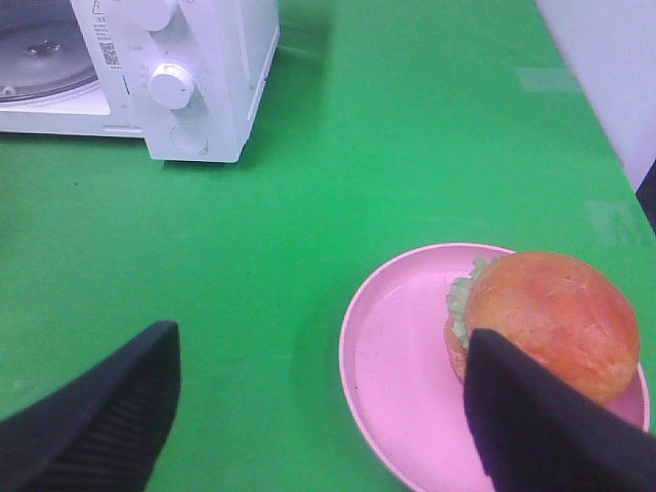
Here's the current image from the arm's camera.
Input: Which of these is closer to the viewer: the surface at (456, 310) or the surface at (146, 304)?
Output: The surface at (456, 310)
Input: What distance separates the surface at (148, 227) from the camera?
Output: Approx. 19.0 inches
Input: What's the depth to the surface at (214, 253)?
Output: Approx. 18.1 inches
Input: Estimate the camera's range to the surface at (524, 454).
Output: Approx. 3.9 inches
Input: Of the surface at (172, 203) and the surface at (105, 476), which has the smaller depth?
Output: The surface at (105, 476)
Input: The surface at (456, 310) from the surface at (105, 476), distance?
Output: Approx. 11.5 inches
